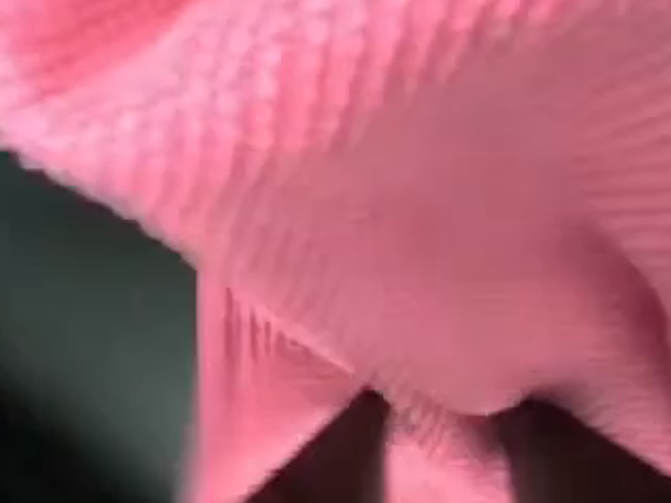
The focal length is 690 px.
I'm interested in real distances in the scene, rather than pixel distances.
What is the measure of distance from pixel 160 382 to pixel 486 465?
0.055 metres

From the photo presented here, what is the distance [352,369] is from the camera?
0.104m

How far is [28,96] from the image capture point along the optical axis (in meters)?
0.083

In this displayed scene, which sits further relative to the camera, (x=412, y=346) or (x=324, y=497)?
(x=412, y=346)

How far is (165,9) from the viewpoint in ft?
0.274

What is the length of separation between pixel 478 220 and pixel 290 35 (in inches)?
1.36

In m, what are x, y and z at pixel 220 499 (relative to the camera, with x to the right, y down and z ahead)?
(-0.019, 0.041, 0.112)

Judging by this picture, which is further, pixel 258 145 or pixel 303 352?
pixel 303 352

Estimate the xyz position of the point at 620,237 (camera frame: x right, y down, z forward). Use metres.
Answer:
(0.039, -0.002, 0.091)

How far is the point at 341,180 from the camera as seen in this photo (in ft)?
0.280

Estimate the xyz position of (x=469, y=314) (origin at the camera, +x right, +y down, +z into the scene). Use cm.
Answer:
(1.9, 0.9, 9.7)

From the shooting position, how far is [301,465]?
0.076m

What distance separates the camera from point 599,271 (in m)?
0.096

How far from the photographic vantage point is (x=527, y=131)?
8.2 centimetres

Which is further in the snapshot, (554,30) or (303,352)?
(303,352)

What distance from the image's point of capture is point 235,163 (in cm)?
8.2

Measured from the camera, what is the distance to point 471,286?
97 mm

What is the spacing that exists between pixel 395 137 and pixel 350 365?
0.121ft

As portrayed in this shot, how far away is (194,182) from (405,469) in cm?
5.9

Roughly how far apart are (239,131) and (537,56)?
3.4 cm

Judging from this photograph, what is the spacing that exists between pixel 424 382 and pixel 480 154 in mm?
36
